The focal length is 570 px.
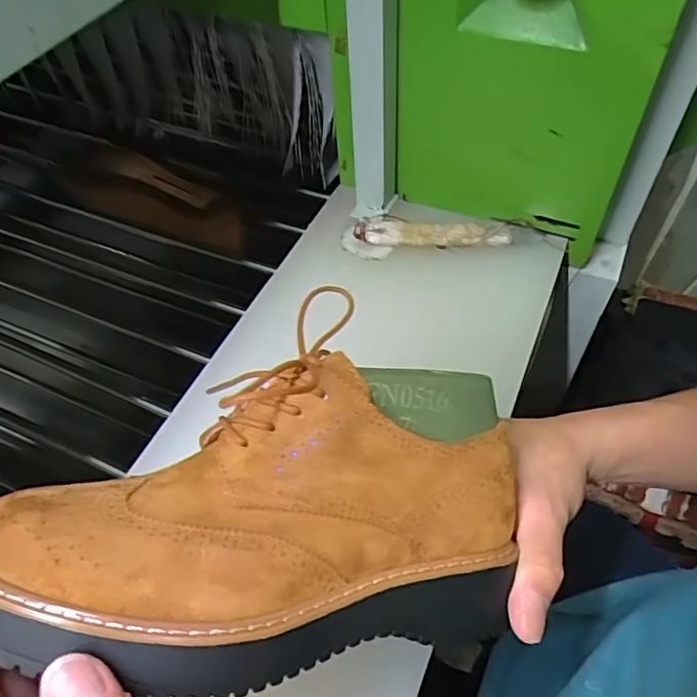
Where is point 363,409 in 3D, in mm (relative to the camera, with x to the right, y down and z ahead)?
(7, 27, 257)

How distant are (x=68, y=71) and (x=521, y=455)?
68.3 cm

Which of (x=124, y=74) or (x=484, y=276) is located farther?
(x=124, y=74)

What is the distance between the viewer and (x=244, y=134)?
24.42 inches

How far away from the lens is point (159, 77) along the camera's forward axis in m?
0.618

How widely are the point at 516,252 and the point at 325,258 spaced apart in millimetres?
175

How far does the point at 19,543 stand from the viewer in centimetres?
21.2

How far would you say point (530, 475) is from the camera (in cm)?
31.6

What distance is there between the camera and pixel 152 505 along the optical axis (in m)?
0.234

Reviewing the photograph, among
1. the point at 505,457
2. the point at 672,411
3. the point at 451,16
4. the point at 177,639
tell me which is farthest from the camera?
the point at 451,16

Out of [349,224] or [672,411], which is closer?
[672,411]

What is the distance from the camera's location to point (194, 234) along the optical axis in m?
0.641

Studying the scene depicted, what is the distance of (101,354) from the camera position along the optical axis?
32.37 inches

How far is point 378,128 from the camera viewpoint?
500mm

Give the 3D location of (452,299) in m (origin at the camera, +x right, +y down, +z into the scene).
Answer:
(0.100, -0.047, 0.551)

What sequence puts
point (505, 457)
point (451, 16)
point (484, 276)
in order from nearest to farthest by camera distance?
point (505, 457) → point (451, 16) → point (484, 276)

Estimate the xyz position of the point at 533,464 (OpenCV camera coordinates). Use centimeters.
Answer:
(10.3, 6.5, 32.0)

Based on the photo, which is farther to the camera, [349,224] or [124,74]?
[124,74]

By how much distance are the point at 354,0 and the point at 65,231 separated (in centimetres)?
47.4

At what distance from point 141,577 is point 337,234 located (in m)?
0.400

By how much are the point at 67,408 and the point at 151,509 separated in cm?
65.4

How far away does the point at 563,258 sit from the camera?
52.4 centimetres

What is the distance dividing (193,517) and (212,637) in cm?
4.5
